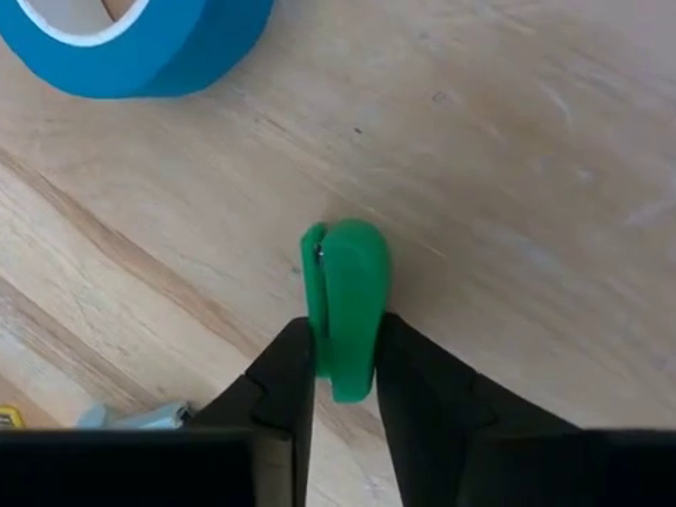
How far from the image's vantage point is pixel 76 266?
12.2 centimetres

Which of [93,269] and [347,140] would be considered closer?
[347,140]

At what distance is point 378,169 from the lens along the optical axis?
97 millimetres

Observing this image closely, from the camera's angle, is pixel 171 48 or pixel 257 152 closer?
pixel 171 48

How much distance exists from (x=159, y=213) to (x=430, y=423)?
3.14 inches

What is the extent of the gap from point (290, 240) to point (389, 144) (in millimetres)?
31

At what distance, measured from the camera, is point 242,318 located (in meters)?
0.116

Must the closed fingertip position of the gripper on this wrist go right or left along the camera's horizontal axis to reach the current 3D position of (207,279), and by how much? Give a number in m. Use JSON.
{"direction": "left", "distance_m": 0.034}

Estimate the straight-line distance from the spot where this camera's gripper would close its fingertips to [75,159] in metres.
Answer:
0.081

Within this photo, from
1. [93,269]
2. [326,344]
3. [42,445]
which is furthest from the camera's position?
[93,269]

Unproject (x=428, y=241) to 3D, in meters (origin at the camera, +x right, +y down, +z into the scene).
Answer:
(0.019, -0.003, 0.099)

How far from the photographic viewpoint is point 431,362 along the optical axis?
0.080 metres

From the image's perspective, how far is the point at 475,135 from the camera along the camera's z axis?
9.1 cm

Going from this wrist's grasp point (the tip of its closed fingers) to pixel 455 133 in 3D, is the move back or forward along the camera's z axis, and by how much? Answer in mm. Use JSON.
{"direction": "back", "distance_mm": 18}

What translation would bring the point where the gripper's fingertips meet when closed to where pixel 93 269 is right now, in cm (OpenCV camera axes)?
(-6.9, -1.5, 1.2)

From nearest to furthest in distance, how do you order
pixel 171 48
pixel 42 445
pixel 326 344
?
pixel 42 445, pixel 171 48, pixel 326 344

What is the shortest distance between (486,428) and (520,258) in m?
0.047

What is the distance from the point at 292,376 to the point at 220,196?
0.051 meters

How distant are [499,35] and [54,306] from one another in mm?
134

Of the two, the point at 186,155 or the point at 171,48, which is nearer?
the point at 171,48

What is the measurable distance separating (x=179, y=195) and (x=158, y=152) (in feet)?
0.036

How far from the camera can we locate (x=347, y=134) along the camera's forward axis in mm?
96

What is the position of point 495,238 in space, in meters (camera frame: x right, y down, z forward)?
(0.032, -0.003, 0.096)

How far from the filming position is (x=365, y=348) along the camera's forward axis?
0.099m

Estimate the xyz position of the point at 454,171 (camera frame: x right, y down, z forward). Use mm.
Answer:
(23, -16, 94)

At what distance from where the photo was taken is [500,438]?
53 millimetres

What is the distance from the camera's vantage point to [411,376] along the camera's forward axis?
0.260 ft
